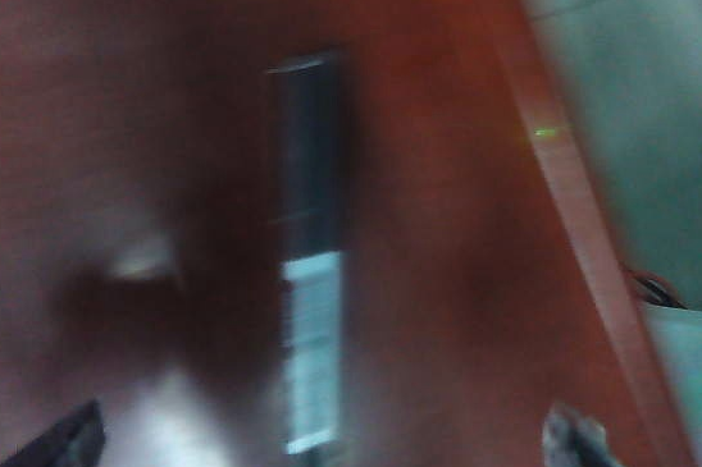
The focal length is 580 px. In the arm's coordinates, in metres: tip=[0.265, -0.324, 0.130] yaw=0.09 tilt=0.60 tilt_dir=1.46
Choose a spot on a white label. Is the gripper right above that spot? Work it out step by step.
White label: pixel (309, 315)
Where the gripper would land: (313, 345)
Gap right in the image ≈ -0.001 m
Gap up in the image ≈ 0.009 m
Image right, in the arm's axes = (cos(yaw), sin(yaw)) = (cos(0.09), sin(0.09)) = (0.996, 0.090)
Image up, in the arm's axes = (-sin(yaw), cos(yaw)) = (-0.090, 0.996)
Move = gap right × image right + gap up × image up = -0.001 × (0.996, 0.090) + 0.009 × (-0.090, 0.996) = (-0.002, 0.009) m
New position = tip + move = (0.265, -0.324) + (-0.002, 0.009) = (0.263, -0.315) m
Length of the move = √((-0.002)² + 0.009²) = 0.009 m
Lined up (within 0.02 m)? 0.009 < 0.02, so yes
